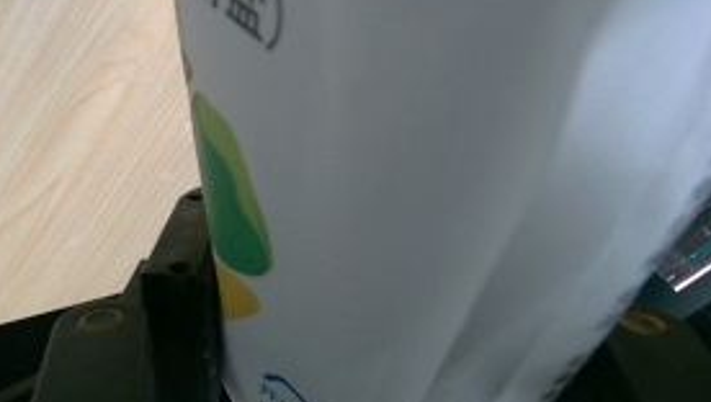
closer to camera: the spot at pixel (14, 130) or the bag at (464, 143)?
the bag at (464, 143)
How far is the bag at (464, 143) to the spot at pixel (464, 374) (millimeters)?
around 31 mm
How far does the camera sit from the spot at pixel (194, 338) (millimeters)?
around 78 mm
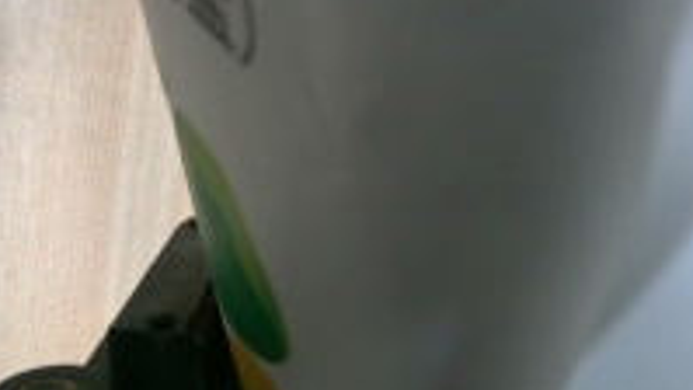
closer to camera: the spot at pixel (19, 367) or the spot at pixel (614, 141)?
the spot at pixel (614, 141)
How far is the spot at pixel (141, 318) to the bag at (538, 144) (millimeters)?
around 50 mm
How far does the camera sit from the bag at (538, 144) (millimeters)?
around 44 mm
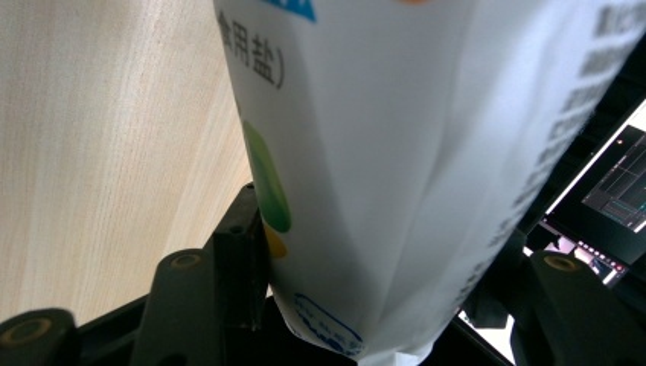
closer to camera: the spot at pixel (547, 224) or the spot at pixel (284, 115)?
the spot at pixel (284, 115)
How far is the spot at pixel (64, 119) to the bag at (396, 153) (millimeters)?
around 169 mm
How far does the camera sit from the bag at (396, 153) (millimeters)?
around 48 mm
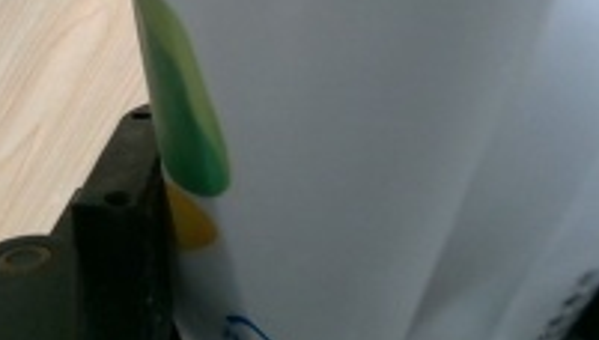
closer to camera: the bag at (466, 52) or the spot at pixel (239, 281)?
the bag at (466, 52)
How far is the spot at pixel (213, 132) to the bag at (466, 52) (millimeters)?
around 27 mm
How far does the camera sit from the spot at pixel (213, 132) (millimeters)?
around 65 mm
